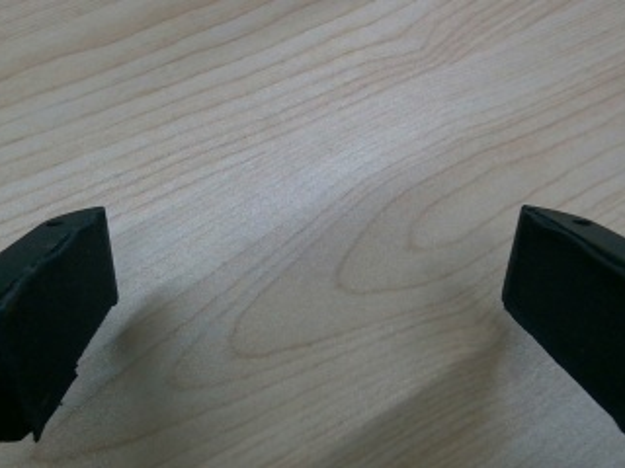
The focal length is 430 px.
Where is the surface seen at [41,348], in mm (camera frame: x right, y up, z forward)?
(-42, -18, 62)

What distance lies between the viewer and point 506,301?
99 mm

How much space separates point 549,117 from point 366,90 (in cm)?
5.5

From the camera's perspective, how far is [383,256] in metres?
0.109

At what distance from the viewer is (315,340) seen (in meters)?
0.099

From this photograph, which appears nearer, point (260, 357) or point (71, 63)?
point (260, 357)

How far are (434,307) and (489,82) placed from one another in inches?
3.05

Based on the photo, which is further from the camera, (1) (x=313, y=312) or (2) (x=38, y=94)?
(2) (x=38, y=94)

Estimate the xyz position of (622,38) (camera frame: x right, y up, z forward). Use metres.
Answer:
(0.102, 0.065, 0.148)

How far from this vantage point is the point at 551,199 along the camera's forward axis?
0.390ft

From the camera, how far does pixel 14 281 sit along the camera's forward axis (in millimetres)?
58

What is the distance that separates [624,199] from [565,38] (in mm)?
63

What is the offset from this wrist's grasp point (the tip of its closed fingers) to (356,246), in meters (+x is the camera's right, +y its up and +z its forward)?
(0.010, -0.001, -0.002)

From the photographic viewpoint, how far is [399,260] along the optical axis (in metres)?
0.109

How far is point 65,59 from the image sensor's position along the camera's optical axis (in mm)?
133

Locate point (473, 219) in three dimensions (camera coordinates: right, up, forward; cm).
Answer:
(4.2, 0.4, 11.5)

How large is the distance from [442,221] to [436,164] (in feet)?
0.060

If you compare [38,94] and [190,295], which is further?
[38,94]

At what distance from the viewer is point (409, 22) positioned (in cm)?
14.8

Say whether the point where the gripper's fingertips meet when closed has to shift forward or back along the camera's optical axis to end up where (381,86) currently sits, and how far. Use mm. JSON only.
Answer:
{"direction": "forward", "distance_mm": 22}

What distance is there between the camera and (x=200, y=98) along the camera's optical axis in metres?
0.129

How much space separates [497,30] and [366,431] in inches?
5.31

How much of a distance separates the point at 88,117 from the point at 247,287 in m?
0.074

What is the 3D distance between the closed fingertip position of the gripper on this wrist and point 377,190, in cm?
2.2

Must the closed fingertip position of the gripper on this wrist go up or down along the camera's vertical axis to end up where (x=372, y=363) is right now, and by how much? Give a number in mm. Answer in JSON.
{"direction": "down", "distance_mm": 27}
